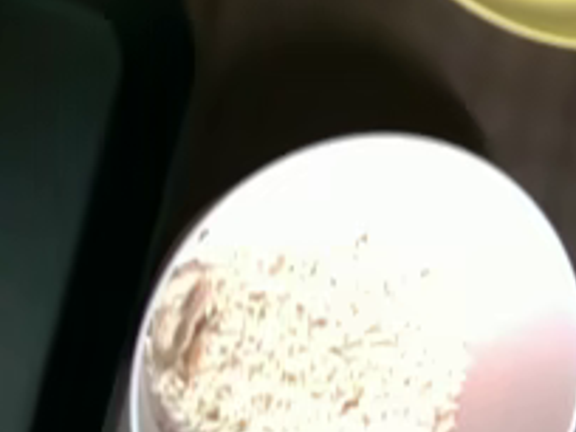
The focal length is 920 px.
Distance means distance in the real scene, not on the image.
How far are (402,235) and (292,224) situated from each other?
0.034 meters

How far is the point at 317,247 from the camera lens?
0.838ft

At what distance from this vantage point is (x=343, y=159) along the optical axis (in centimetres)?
24.3

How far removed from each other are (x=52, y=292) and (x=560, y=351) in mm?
142

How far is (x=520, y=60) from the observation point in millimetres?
282

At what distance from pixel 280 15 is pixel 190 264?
73mm

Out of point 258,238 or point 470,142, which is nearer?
point 258,238

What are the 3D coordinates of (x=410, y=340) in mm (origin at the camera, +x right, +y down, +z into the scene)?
(34, 35, 268)

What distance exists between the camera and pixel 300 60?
256 millimetres

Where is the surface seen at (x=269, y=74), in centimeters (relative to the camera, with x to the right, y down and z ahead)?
(-0.6, -3.9, 25.3)

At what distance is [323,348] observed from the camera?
10.14 inches

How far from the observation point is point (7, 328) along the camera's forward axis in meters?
0.236

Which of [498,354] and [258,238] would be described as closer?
[258,238]

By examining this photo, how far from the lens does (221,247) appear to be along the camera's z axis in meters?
0.246

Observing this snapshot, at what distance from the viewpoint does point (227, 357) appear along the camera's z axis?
0.812 ft

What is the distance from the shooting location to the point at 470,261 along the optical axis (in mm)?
273

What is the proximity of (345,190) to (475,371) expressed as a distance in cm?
6.7

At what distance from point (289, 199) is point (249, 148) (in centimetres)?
1.8

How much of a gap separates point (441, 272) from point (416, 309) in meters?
0.013

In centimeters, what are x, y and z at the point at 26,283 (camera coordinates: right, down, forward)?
(-6.9, 1.8, 23.6)
